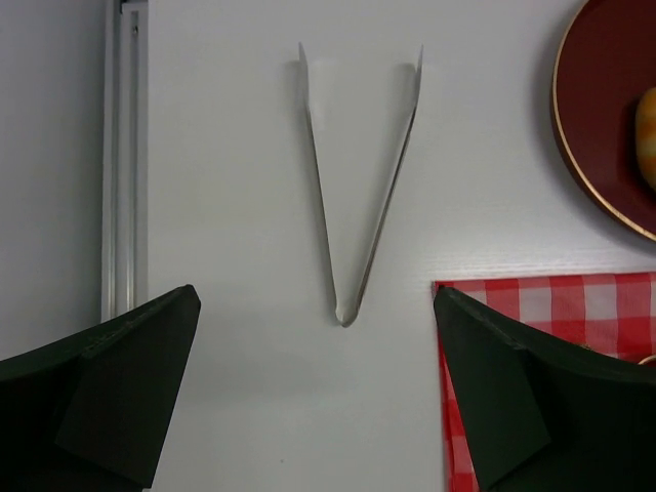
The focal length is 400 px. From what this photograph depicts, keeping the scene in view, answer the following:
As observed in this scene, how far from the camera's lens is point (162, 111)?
41.8 cm

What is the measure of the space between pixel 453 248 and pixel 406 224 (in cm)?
5.0

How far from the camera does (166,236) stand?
15.81 inches

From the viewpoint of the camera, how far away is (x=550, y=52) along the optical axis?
396 millimetres

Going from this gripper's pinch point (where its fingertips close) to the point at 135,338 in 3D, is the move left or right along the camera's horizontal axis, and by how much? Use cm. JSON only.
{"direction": "left", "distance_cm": 4.4}

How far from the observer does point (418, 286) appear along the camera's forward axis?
37.8cm

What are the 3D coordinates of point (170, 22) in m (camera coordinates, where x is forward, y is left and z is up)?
(0.428, 0.174, 0.242)

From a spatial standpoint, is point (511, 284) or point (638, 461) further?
point (511, 284)

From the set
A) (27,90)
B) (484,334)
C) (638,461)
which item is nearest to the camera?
(638,461)

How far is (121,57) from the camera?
43.8 centimetres

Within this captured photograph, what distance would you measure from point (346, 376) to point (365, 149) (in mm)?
220

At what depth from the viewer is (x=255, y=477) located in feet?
1.212

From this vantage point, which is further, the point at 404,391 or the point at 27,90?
the point at 27,90

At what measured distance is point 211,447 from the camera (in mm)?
375

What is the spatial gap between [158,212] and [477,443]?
37.8 centimetres

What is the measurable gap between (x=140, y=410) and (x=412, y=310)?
0.299 meters

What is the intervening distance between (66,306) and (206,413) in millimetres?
203

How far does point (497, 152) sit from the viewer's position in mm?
389

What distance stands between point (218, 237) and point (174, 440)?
0.198m

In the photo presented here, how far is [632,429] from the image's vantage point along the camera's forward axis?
5.4 cm

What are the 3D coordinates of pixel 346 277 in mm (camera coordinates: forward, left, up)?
(384, -14, -29)

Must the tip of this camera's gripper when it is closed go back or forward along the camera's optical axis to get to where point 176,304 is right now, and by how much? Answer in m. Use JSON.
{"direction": "back", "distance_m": 0.019}

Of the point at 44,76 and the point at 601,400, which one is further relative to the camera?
the point at 44,76

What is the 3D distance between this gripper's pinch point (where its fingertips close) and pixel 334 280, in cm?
23.6

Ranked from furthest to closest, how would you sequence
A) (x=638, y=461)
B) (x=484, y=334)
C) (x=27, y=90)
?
(x=27, y=90) > (x=484, y=334) > (x=638, y=461)

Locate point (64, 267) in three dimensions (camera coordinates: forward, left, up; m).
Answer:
(0.434, 0.292, -0.022)

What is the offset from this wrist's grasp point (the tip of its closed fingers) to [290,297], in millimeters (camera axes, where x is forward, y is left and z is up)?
(236, 33, -31)
